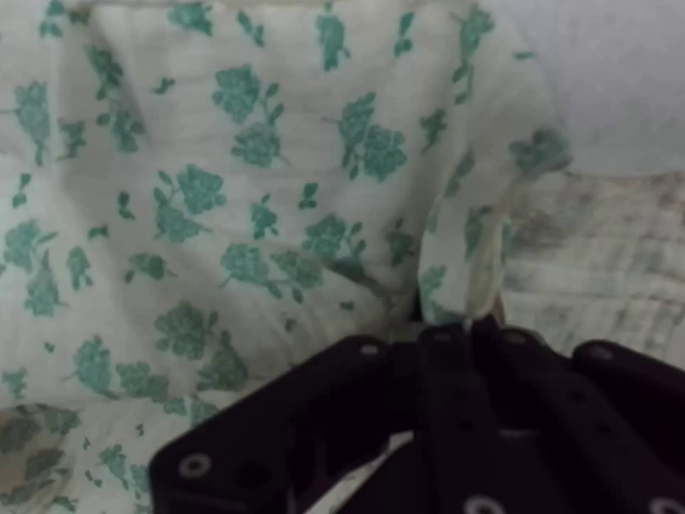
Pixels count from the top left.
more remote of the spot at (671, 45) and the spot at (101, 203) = The spot at (101, 203).
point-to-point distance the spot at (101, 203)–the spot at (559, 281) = 5.8 inches.
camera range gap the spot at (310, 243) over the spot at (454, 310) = 0.9 inches.
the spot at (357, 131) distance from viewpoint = 6.1 inches.
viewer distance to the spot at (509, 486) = 2.9 inches.
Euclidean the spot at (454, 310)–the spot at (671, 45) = 3.6 inches.
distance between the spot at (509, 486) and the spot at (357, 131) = 4.3 inches.
